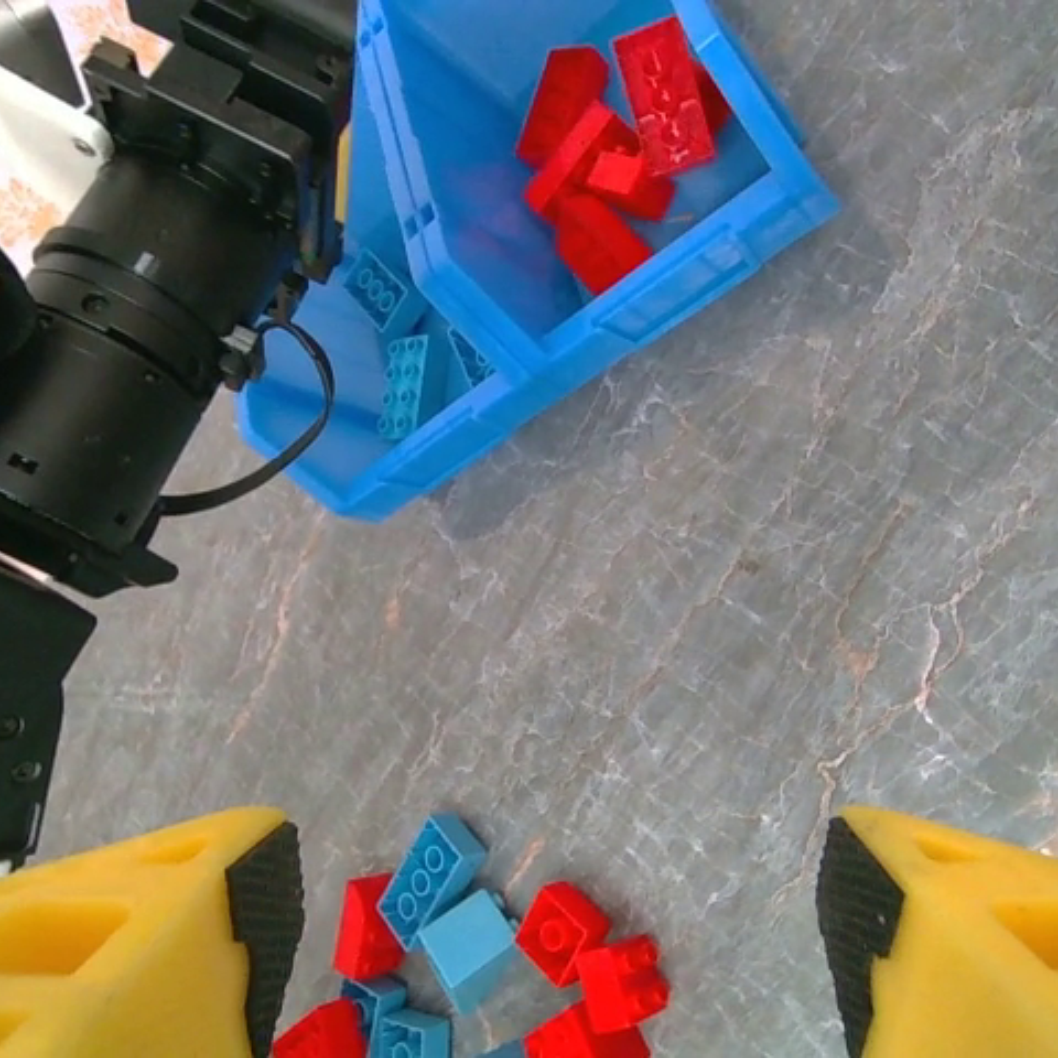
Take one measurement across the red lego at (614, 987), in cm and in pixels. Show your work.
Real span ≈ 3.5 cm
Edge pixels: (584, 996), (661, 974)
Span in the image = sqrt((661 - 584)^2 + (996 - 974)^2) = 80 px
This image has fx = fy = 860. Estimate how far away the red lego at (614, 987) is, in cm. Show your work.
Distance = focal length * real span / span in the image = 860 * 3.5 / 80 = 37.6 cm
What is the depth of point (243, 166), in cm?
23.1
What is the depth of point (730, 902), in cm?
36.7
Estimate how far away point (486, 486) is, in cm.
49.8
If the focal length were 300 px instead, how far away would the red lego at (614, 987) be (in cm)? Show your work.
Distance = focal length * real span / span in the image = 300 * 3.5 / 80 = 13.1 cm
